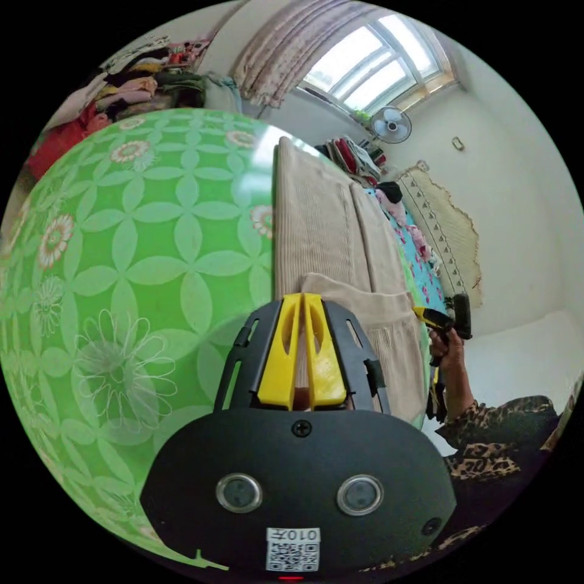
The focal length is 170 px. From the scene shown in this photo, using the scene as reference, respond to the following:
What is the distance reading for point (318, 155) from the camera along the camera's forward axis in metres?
0.40

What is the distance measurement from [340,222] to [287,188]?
0.13 m

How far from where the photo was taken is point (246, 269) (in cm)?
19.8

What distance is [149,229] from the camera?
14.3 centimetres

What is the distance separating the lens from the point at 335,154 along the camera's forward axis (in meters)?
0.89

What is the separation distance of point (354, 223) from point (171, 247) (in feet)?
1.19

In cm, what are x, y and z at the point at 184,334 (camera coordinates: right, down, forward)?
(-10.8, 3.6, 14.5)

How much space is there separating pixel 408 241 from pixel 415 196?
1009 millimetres

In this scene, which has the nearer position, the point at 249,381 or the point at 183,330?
the point at 249,381

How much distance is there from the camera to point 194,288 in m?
0.16

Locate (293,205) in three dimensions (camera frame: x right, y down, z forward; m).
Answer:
(-0.002, -0.151, 0.257)

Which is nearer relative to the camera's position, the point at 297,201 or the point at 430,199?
the point at 297,201

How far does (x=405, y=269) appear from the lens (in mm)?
491

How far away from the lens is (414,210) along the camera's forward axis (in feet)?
6.40

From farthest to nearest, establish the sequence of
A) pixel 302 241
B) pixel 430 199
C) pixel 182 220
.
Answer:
pixel 430 199 → pixel 302 241 → pixel 182 220

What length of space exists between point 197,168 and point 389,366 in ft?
1.59

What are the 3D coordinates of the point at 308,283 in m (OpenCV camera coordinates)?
(0.019, -0.020, 0.227)

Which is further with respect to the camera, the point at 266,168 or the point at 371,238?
the point at 371,238

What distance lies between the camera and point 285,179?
0.872 ft

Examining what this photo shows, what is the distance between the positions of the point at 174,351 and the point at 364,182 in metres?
1.41

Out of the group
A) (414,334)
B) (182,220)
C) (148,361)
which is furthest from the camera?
(414,334)

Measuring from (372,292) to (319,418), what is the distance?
0.32 metres

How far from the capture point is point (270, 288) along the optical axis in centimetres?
20.7
